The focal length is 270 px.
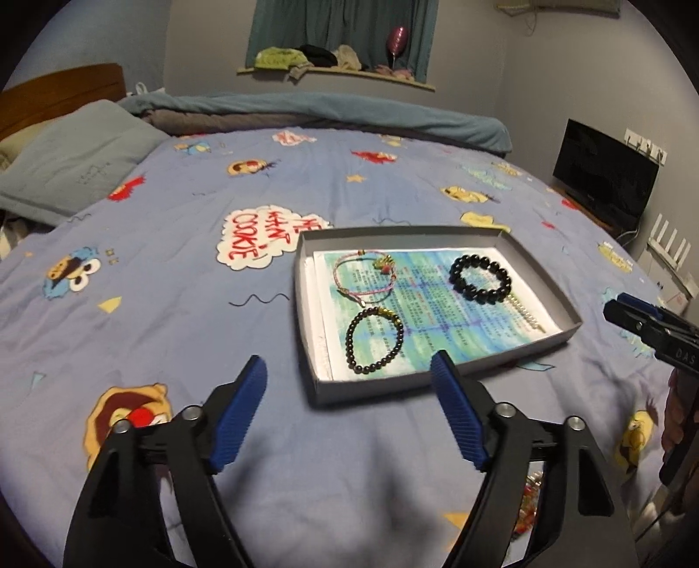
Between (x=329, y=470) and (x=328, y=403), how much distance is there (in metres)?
0.052

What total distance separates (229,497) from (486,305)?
11.88 inches

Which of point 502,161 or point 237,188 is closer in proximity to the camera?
point 237,188

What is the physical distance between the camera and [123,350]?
18.0 cm

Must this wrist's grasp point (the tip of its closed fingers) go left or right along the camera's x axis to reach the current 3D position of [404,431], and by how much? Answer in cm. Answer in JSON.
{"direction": "right", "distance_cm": 4.0}

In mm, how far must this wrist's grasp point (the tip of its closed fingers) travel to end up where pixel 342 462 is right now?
83

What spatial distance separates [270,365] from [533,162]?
2188 mm

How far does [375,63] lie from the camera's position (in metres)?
1.958

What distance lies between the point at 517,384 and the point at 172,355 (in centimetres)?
30.9

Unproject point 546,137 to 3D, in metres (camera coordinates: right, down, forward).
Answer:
(1.423, -1.091, 1.318)

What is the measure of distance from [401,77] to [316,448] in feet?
8.398

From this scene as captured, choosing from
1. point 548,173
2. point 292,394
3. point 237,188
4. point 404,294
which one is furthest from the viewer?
point 548,173

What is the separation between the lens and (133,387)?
0.158 meters

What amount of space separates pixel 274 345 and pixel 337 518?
14.7 cm

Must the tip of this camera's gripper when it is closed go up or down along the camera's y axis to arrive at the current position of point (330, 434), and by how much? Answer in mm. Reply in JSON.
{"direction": "down", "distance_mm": 67}

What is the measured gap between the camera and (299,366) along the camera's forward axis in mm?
208

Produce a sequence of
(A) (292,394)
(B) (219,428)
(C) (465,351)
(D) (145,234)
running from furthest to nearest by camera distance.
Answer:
(D) (145,234) > (C) (465,351) > (A) (292,394) > (B) (219,428)

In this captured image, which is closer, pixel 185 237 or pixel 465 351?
pixel 465 351

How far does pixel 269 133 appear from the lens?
78.2 centimetres

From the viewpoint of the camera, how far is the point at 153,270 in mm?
258

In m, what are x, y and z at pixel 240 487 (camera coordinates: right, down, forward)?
(-0.068, 0.124, 0.124)

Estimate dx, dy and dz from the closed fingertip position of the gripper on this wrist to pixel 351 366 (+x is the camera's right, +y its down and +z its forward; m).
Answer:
(0.001, 0.027, 0.080)

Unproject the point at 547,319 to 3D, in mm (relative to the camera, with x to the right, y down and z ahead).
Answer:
(243, 37, 264)

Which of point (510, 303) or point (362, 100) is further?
point (362, 100)

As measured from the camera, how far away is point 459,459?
153 mm

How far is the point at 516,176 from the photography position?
0.786m

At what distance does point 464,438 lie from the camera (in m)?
0.073
